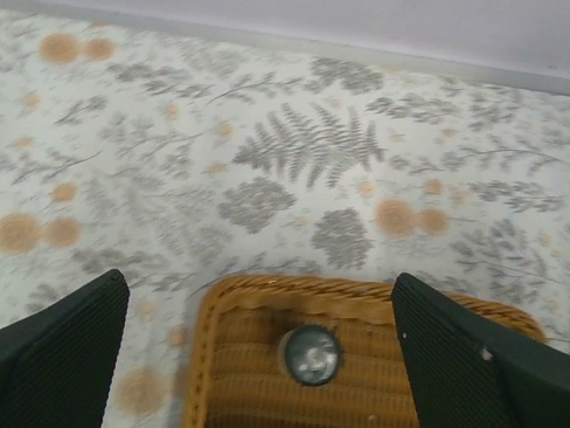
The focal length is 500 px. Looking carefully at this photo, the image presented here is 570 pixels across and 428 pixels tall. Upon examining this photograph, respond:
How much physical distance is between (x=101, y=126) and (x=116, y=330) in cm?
40.2

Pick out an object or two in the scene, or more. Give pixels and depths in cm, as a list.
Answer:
- tray (194, 399): 36.5 cm

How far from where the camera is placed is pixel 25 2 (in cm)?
52.9

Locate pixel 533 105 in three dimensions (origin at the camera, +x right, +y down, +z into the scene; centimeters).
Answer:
(28.5, -12.4, 58.5)

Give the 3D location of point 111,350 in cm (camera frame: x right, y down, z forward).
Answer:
(-4.6, 3.6, 13.2)

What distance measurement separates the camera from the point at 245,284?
40.1cm

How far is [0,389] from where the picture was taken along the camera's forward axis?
2.94 inches

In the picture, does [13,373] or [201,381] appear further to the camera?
[201,381]

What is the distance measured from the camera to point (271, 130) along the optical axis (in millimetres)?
522

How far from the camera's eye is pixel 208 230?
47.5 centimetres

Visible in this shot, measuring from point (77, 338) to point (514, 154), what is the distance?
0.547m

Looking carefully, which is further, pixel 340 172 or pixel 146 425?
pixel 340 172

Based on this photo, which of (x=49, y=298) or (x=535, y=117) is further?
(x=535, y=117)

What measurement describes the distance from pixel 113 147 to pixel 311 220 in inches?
8.13

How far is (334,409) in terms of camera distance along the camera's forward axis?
43.0 cm

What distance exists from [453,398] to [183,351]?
0.361m

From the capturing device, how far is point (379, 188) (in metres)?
0.518

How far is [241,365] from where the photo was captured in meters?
0.430
